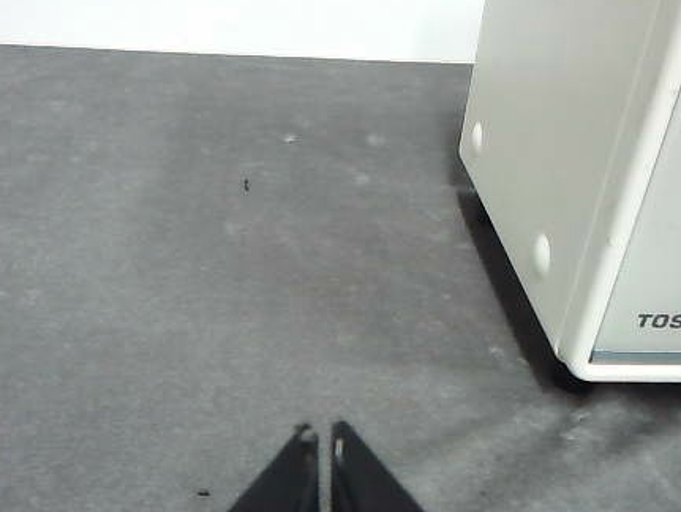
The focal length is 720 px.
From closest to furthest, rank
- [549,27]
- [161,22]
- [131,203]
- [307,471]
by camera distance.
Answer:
1. [307,471]
2. [549,27]
3. [131,203]
4. [161,22]

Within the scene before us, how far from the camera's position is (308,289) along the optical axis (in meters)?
0.367

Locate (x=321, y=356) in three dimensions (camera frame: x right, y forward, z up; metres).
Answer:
(-0.009, 0.322, -0.045)

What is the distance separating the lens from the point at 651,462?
0.924ft

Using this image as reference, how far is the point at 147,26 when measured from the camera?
679 millimetres

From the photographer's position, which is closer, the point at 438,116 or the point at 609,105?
the point at 609,105

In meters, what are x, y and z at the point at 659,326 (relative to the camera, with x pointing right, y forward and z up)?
(0.120, 0.273, -0.027)

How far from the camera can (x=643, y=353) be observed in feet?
0.918

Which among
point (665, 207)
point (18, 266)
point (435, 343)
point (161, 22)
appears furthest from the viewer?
point (161, 22)

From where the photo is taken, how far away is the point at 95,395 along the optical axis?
0.291 meters

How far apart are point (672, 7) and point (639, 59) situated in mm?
20

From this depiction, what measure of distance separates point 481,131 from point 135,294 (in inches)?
8.09

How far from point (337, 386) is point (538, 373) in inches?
3.61

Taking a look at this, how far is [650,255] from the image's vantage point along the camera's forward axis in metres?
0.253

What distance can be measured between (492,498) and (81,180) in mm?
321

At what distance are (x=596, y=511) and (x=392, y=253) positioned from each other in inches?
7.19

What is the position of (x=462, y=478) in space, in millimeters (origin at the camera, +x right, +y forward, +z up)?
(46, 268, -83)

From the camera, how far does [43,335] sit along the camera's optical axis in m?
0.320

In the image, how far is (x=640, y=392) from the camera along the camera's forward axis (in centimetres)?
31.5

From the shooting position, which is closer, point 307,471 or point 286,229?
point 307,471

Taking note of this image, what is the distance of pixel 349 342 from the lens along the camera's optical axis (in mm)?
333

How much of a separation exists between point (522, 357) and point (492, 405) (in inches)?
1.50

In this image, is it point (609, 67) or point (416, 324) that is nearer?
point (609, 67)
